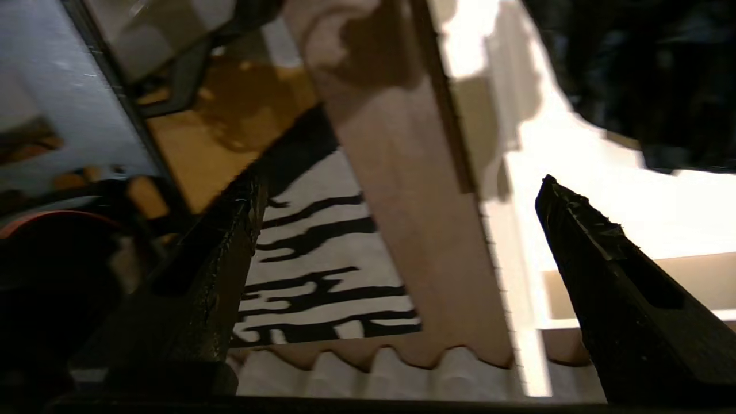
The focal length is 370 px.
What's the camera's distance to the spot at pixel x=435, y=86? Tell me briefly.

Depth: 23.3 in.

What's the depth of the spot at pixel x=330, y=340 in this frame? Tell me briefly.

38.6 in.

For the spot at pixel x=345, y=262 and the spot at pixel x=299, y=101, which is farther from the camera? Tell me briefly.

Probably the spot at pixel x=345, y=262.

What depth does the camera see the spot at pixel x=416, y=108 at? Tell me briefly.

Approximately 24.2 in.

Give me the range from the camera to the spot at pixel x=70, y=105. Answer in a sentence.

Its depth is about 9.3 in.

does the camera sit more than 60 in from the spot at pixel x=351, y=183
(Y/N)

N

